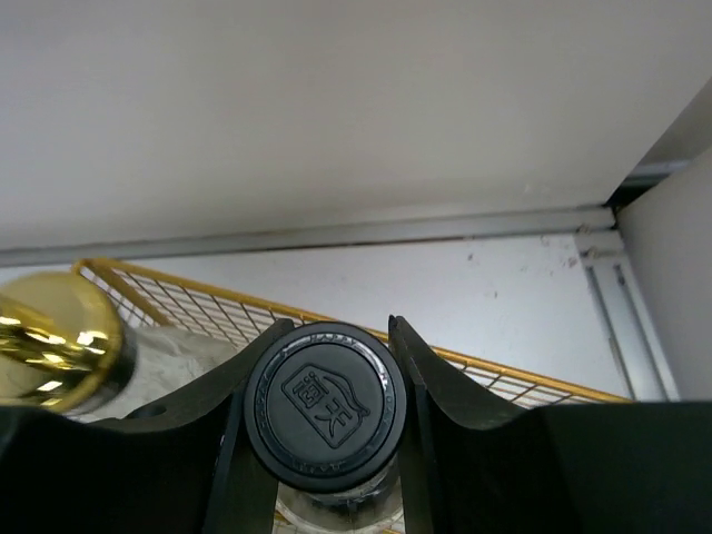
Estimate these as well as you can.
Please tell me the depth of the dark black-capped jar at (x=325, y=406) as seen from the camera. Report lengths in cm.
I'd estimate 8.4 cm.
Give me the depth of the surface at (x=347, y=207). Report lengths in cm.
Its depth is about 45.0 cm.
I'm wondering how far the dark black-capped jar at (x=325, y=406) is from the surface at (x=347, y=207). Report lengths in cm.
About 37.7 cm apart.
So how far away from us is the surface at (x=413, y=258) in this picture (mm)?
I'd estimate 451 mm.
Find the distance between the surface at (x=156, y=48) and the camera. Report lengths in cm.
Approximately 28.1 cm.
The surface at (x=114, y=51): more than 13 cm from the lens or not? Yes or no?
Yes
